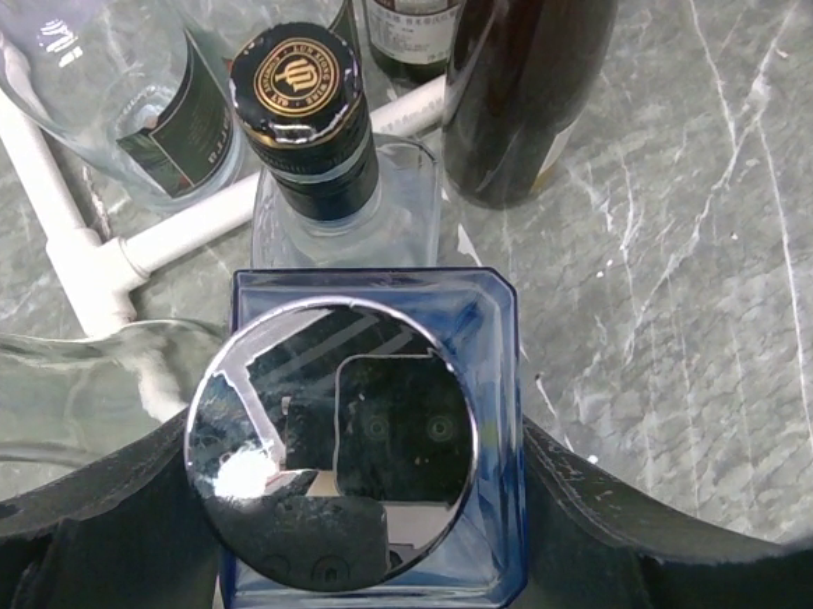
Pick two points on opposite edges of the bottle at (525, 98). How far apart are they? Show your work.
Real size ≈ 6.9 cm
Opposite edges: (448, 82), (582, 110)
Size in the image = √((582 − 448)² + (110 − 82)²) = 137 px
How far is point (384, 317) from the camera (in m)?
0.103
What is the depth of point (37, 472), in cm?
39.7
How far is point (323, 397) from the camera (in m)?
0.102
